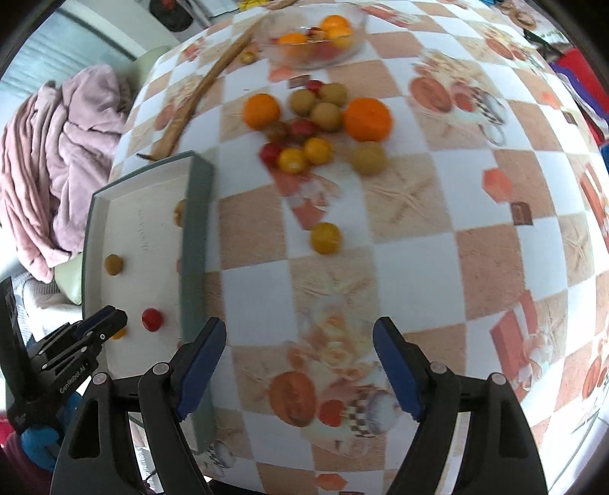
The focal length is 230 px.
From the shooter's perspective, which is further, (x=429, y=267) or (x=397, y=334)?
(x=429, y=267)

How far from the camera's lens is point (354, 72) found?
0.585 feet

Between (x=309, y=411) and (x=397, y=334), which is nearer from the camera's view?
(x=397, y=334)

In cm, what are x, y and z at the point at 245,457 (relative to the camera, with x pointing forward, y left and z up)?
(17.4, 5.5, -20.4)

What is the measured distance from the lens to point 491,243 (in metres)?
0.132

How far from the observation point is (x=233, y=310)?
0.190m

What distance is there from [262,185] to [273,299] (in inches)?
3.81

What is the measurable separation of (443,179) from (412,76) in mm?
122

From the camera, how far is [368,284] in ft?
0.526

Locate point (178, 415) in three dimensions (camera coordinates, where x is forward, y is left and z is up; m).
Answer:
(0.055, 0.038, -0.049)

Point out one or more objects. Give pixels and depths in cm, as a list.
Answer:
- tablecloth (418, 237): 15.2 cm

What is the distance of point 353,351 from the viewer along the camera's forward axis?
0.158m

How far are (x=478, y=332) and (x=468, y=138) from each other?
0.160m

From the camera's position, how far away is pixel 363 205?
0.166 meters

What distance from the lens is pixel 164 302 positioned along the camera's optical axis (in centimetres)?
20.7

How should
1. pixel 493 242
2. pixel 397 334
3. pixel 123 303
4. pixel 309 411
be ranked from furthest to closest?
pixel 123 303, pixel 309 411, pixel 493 242, pixel 397 334

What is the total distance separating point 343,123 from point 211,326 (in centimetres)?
18.5

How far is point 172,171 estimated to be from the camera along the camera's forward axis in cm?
21.0
